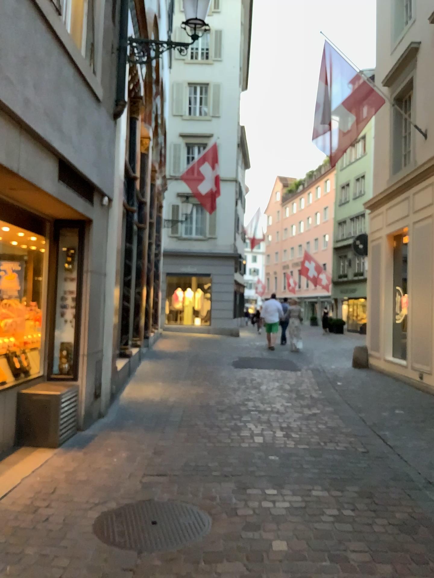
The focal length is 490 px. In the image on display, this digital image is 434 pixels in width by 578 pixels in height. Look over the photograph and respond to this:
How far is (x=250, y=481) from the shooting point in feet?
11.9

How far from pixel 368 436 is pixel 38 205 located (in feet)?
12.7

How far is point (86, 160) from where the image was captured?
4660 millimetres

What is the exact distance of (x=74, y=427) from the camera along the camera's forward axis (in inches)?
195

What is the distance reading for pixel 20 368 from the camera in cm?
456

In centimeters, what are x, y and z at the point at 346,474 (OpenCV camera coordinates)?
(102, 150, 381)

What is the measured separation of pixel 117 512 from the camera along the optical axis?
3.10 meters

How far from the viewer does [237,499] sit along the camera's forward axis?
331 centimetres

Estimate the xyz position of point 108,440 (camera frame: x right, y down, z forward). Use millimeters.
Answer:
(-1012, 1483, 4566)

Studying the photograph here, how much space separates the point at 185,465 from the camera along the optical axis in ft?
13.0

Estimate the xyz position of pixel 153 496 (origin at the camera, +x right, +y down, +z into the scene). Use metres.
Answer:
(-0.43, 1.48, 3.35)

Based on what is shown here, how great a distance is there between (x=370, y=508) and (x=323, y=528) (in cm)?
49

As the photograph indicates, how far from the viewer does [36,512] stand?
119 inches

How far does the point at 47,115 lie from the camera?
12.0 ft

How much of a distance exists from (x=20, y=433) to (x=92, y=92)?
3355 millimetres

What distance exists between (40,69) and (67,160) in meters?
0.82
